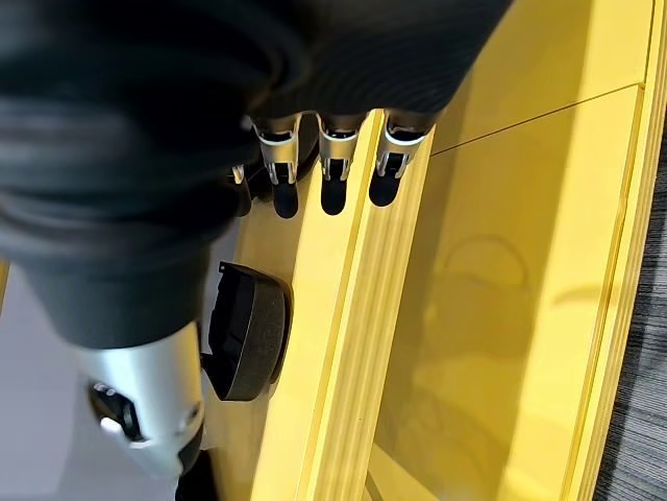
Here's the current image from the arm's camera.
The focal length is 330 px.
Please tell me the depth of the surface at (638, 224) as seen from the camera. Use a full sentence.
The range from the camera to the surface at (638, 224) is 13 inches.
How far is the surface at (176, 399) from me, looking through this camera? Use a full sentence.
The surface at (176, 399) has a depth from the camera of 3 inches.
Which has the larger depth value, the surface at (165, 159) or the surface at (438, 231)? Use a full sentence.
Out of the surface at (165, 159) and the surface at (438, 231), the one further from the camera is the surface at (438, 231).
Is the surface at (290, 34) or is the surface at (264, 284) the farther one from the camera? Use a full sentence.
Measured from the camera, the farther of the surface at (290, 34) and the surface at (264, 284) is the surface at (264, 284).
